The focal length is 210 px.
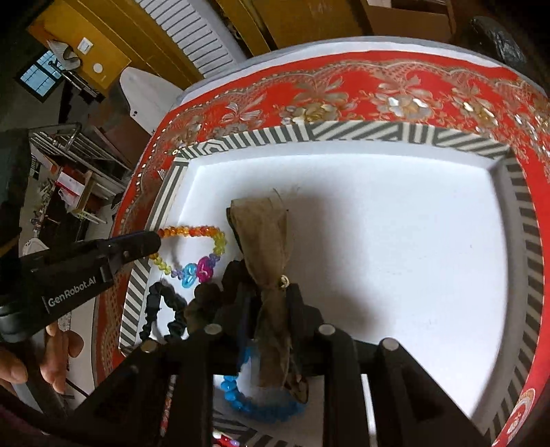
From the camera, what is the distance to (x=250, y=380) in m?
0.13

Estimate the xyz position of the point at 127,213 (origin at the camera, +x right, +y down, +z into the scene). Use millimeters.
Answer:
(-229, -37, 293)

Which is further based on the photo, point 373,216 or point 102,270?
point 373,216

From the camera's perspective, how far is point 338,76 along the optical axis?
20.9cm

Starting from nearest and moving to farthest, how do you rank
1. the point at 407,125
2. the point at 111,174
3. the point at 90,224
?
1. the point at 407,125
2. the point at 111,174
3. the point at 90,224

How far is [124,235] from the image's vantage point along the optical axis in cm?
14.7

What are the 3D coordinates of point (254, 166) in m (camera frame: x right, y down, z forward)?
(-0.010, -0.066, 0.197)

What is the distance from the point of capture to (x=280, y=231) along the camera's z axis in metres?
0.13

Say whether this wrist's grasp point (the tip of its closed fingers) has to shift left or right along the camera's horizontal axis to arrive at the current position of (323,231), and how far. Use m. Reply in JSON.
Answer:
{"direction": "right", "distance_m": 0.041}

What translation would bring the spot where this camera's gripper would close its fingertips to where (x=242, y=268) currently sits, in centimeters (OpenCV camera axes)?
(-1.6, -1.5, 0.7)

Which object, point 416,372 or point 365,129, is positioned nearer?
point 416,372

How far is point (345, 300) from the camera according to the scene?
0.414ft

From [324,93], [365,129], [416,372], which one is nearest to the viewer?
[416,372]

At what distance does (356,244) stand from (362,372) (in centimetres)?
9.1

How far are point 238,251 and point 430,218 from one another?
15.3 centimetres

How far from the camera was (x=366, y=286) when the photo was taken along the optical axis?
12.3 centimetres

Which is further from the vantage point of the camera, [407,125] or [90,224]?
[90,224]

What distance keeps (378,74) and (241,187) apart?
237 millimetres

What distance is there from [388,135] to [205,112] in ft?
0.96

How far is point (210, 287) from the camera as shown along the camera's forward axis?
0.15 m

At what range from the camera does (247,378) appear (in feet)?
0.43

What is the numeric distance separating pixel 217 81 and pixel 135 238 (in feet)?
1.25

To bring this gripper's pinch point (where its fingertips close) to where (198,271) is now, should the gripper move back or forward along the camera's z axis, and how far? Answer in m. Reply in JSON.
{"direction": "forward", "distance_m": 0.050}

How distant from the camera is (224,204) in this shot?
7.74 inches

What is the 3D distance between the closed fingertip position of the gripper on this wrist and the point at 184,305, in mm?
90

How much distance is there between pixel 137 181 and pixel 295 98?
0.956ft

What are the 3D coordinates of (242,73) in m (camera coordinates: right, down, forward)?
(-0.045, -0.309, 0.315)
